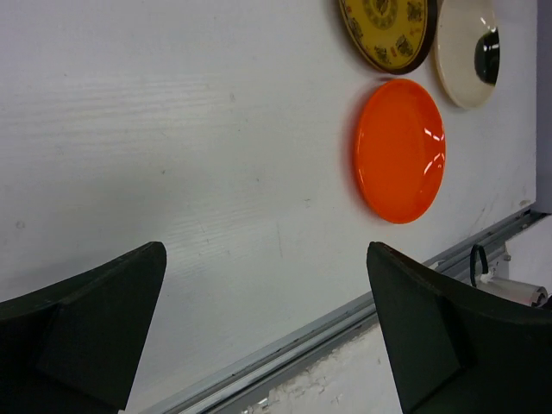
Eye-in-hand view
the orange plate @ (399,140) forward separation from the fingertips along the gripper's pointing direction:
20.8cm
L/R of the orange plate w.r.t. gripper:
right
